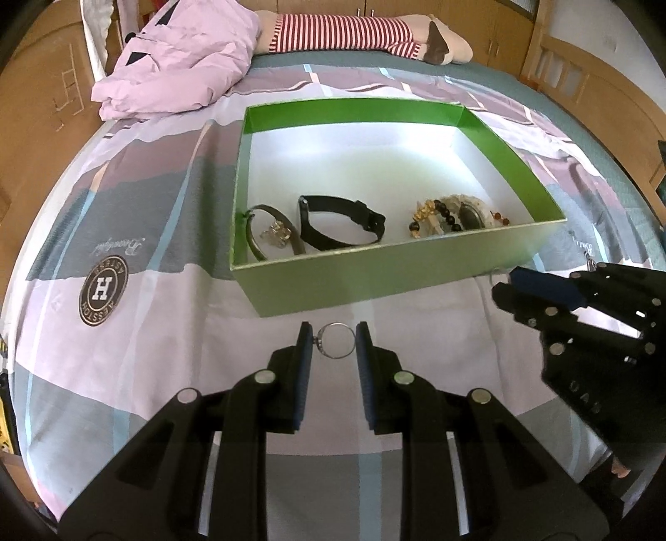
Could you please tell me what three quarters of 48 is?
It is 36.

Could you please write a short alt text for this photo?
A robotic gripper holds a ring in front of an open box of accessories on a bed.

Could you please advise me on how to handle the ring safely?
Please grip the ring gently and steadily, so that its thin band doesn't bend or slip out.

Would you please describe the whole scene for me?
A black two-jawed gripper holds a small silver-coloured ring above a bed with a striped cover in grey, white and mauve. Just beyond it is an open green box with a white interior, holding wrist accessories. Pink fabric, a red-and-white striped item and wooden furniture can be seen in the background.

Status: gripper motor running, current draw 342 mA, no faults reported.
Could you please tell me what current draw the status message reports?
342 mA

Can you tell if the open green box seen at <374, 279> is closer to the camera than the black watch seen at <341, 224>?
Yes

